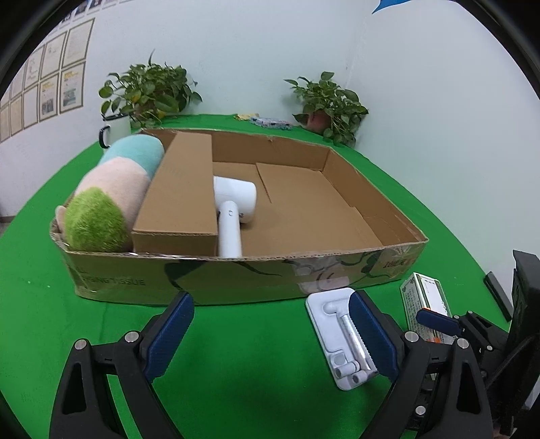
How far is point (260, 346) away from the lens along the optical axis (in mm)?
174

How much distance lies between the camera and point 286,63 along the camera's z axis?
912 millimetres

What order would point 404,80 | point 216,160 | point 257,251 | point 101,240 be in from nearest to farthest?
point 101,240, point 257,251, point 216,160, point 404,80

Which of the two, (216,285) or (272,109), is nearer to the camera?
(216,285)

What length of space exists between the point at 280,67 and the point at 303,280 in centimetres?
124.5

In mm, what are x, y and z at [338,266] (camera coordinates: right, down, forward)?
(70, 34, 200)

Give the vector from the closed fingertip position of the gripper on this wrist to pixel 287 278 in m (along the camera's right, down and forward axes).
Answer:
(0.016, 0.008, 0.059)

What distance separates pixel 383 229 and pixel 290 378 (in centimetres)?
27.9

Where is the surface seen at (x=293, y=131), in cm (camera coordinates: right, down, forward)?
(12.5, -53.4, 99.2)

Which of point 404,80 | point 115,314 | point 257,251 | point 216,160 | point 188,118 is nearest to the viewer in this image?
point 115,314

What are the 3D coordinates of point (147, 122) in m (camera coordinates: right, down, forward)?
(-0.546, -0.492, 0.711)

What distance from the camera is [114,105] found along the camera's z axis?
2.077 ft

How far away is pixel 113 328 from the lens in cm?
14.1

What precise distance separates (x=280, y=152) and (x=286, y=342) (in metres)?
0.42

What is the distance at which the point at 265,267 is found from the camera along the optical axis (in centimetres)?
17.0

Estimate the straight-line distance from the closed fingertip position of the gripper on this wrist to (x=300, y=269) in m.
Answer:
0.06

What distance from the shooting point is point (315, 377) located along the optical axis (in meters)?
0.16

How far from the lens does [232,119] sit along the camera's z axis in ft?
3.16

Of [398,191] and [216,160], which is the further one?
[398,191]

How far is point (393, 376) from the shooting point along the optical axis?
53 millimetres

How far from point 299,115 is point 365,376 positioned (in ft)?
4.34

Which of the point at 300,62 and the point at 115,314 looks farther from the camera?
the point at 300,62

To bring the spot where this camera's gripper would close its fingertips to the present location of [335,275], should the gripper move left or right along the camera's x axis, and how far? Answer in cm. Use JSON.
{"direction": "right", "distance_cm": 7.0}

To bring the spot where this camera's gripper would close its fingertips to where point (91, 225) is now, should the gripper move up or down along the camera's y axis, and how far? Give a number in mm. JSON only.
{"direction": "up", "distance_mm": 41}

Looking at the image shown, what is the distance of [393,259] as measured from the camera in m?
0.23

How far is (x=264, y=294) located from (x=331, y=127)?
1046 mm

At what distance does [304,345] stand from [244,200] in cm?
18.4
